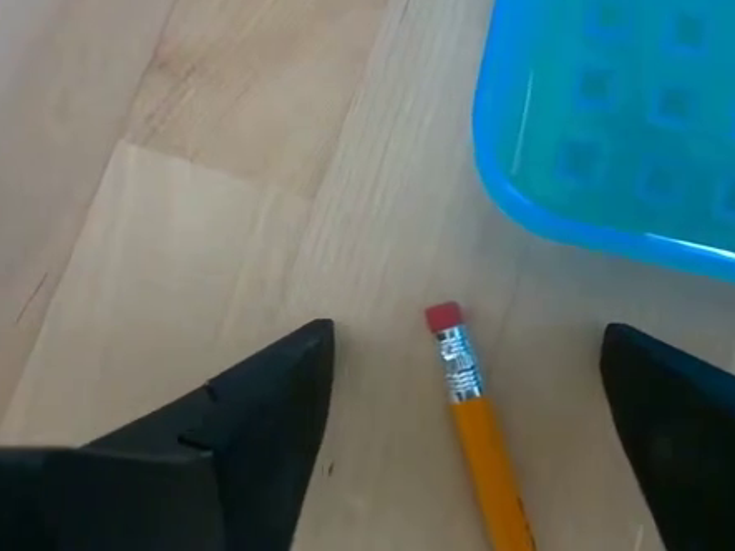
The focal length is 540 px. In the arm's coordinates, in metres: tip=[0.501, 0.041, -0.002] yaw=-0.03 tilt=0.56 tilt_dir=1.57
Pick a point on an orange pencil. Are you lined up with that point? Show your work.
Orange pencil: at (473, 427)
Going straight down, the gripper lands at: (471, 351)
Error right in the image ≈ -0.001 m
Error up in the image ≈ -0.014 m
Image right, in the arm's axes = (cos(yaw), sin(yaw)) = (cos(-0.03), sin(-0.03)) = (1.000, -0.030)
Image up, in the arm's axes = (-sin(yaw), cos(yaw)) = (0.030, 1.000)
Move = error right × image right + error up × image up = -0.001 × (1.000, -0.030) + (-0.014) × (0.030, 1.000) = (-0.001, -0.014) m
Goal = tip + move = (0.501, 0.041) + (-0.001, -0.014) = (0.500, 0.027) m
Length of the move = √((-0.001)² + (-0.014)²) = 0.014 m
Lined up (within 0.02 m)? 0.014 < 0.02, so yes
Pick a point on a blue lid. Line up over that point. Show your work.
Blue lid: at (715, 112)
Going straight down, the gripper lands at: (471, 351)
Error right in the image ≈ 0.050 m
Error up in the image ≈ 0.049 m
Image right, in the arm's axes = (cos(yaw), sin(yaw)) = (cos(-0.03), sin(-0.03)) = (1.000, -0.030)
Image up, in the arm's axes = (-sin(yaw), cos(yaw)) = (0.030, 1.000)
Move = error right × image right + error up × image up = 0.050 × (1.000, -0.030) + 0.049 × (0.030, 1.000) = (0.051, 0.048) m
Goal = tip + move = (0.501, 0.041) + (0.051, 0.048) = (0.552, 0.089) m
Length of the move = √(0.051² + 0.048²) = 0.070 m
Lined up before moving (within 0.02 m)? 0.070 ≥ 0.02, so no
